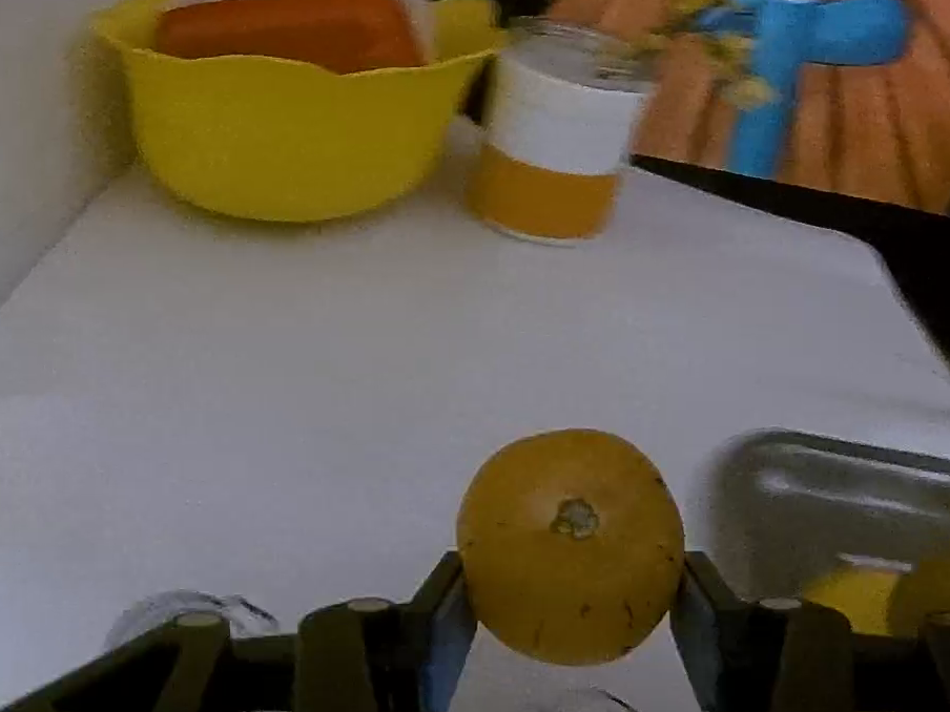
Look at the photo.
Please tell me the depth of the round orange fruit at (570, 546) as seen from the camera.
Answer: I'd say 0.142 meters.
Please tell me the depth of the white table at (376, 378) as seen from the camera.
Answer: I'd say 0.297 meters.
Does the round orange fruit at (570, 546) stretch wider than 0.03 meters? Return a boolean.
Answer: True
